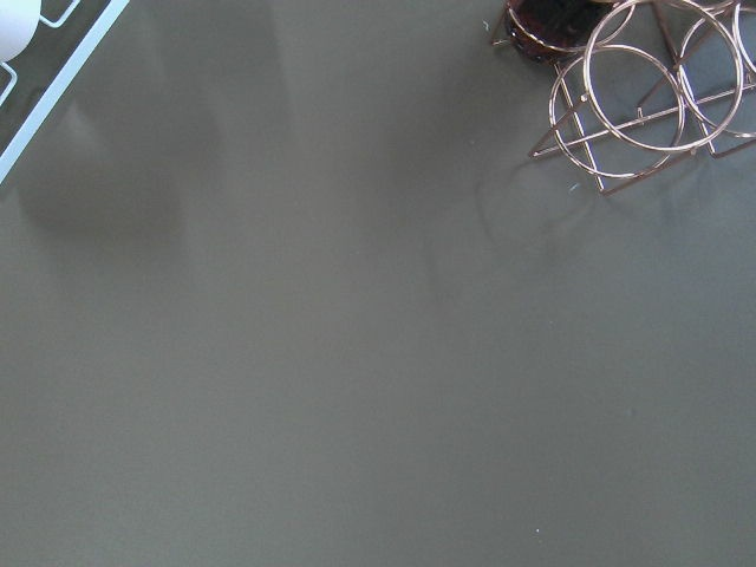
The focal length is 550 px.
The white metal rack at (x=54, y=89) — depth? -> 40.2 centimetres or so.
